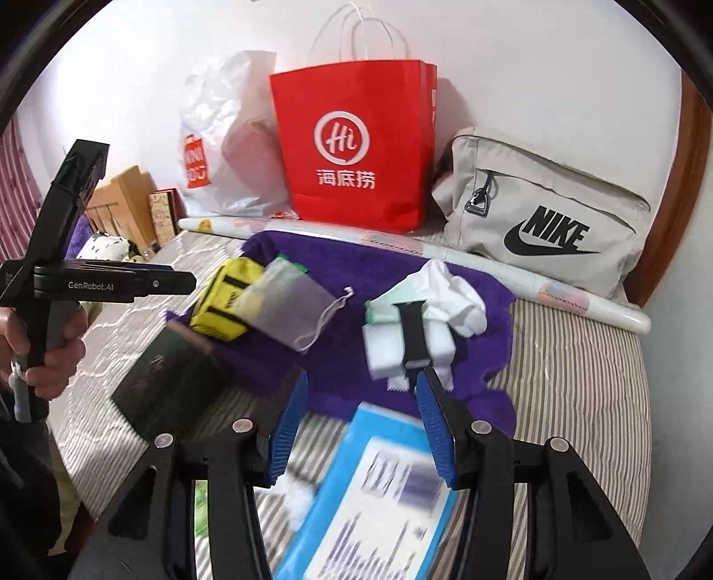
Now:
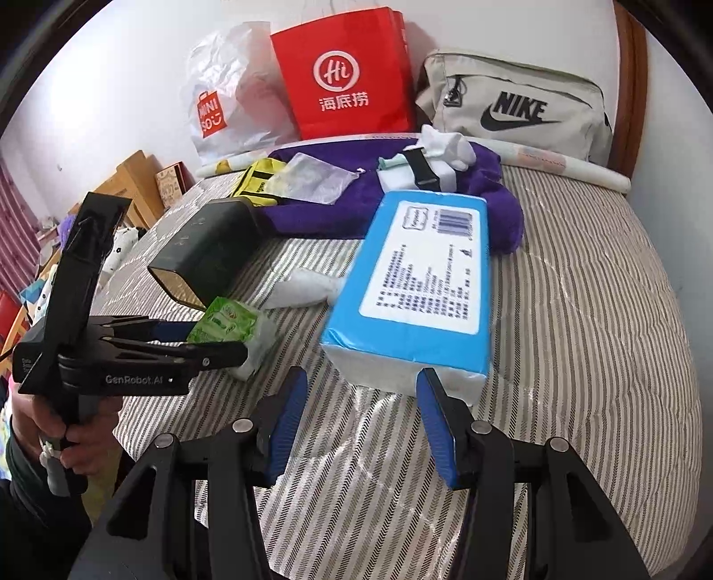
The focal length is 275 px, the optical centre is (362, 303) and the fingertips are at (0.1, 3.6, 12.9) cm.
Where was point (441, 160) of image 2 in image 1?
[442, 325]
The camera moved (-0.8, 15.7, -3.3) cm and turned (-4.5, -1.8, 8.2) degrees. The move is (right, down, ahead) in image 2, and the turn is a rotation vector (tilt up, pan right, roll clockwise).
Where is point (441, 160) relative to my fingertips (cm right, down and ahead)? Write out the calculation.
Match in image 1: (442, 325)
Lens distortion: too large to triangulate
Depth by eye ≈ 28.1 cm
Right of the camera ≈ 9.3 cm
Down from the camera ≈ -16.7 cm
Offset = (right, down, depth) - fingertips = (9.3, -16.7, 28.1) - (0.1, 3.6, 12.9) = (9.2, -20.3, 15.2) cm
Between the fingers? no
